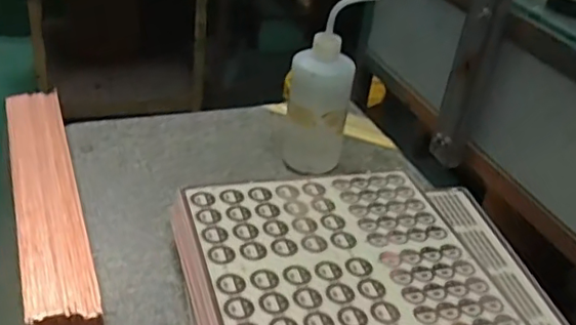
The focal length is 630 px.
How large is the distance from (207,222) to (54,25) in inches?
61.82

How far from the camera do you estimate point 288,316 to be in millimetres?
507

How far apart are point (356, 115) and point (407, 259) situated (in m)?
0.358

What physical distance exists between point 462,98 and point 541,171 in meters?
0.124

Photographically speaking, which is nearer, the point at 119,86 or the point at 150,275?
the point at 150,275

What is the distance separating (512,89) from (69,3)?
4.920 ft

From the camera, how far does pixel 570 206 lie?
23.01 inches

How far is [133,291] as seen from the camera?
0.573 metres

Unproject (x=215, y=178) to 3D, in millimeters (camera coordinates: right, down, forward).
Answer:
(-84, 19, 738)

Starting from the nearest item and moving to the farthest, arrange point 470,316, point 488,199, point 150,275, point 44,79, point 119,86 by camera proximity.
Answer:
point 470,316
point 150,275
point 488,199
point 44,79
point 119,86

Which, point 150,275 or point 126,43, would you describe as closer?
point 150,275

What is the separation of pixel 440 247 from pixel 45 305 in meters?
0.355

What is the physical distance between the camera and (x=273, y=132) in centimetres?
82.8

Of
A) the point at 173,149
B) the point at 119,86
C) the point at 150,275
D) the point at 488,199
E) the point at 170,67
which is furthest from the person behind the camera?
the point at 170,67

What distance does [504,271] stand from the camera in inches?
23.82

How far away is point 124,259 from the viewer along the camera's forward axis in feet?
1.998

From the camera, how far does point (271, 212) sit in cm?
62.2

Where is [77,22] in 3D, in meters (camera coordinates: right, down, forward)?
(-0.608, -0.406, 1.818)

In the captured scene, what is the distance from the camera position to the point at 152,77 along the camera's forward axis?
1.750 meters

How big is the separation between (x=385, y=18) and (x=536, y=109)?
11.81 inches

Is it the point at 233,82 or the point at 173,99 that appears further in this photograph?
the point at 233,82

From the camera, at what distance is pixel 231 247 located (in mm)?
570

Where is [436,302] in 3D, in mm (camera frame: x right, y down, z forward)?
(126, 119, 537)
